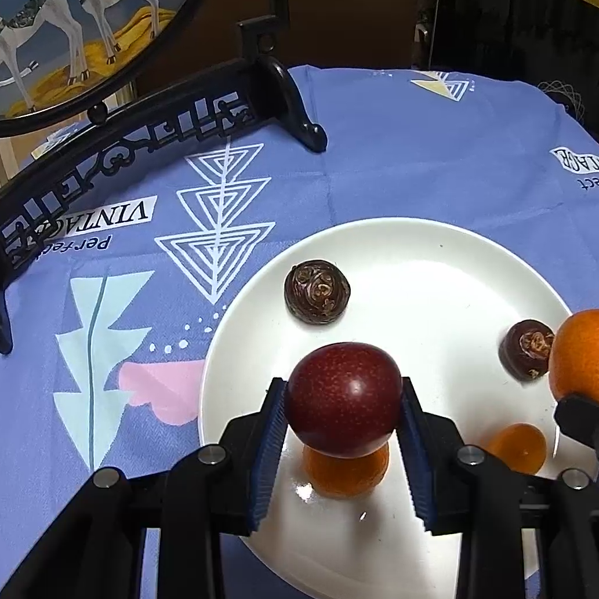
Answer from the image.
What width must the gripper clear to close on the red fruit at column 342, row 399?
3.5 cm
I'd like to know the distance between the dark fruit at column 526, row 344 and the white plate at column 436, row 294.
7.4 cm
Distance, the orange at column 597, row 359 to the red fruit at column 342, row 399?
9.0 cm
